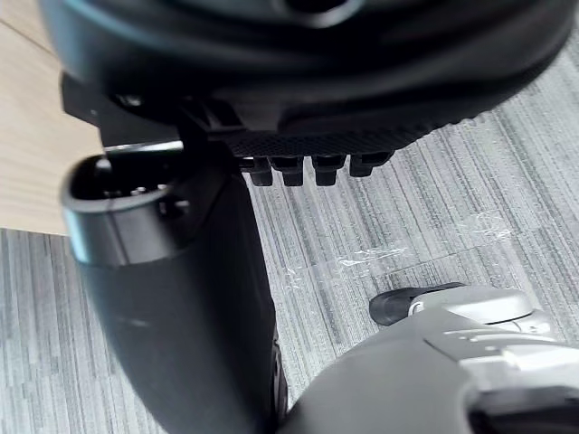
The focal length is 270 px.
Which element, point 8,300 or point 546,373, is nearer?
point 546,373

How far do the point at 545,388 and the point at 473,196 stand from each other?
0.563 meters

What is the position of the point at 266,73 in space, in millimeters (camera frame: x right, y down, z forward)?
(-5, -24, 44)

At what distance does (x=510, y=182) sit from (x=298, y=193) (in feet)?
1.432

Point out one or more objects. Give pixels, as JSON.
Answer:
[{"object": "wood panel", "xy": [35, 136]}]

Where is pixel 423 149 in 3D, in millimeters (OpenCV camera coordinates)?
(280, -156, 595)

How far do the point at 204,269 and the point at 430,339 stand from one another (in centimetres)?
14.3

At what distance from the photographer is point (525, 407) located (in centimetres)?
7.3

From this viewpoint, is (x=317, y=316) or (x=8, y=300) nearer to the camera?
(x=317, y=316)

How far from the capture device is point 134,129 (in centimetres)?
5.1

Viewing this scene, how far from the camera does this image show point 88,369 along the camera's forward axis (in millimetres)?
777

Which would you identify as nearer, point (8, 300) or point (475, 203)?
point (475, 203)

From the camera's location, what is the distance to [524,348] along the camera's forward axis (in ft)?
0.521

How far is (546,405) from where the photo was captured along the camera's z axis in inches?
2.87

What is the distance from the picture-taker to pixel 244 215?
0.210 feet

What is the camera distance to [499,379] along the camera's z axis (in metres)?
0.066

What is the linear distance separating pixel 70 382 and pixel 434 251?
1063 mm

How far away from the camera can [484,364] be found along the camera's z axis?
0.230 ft
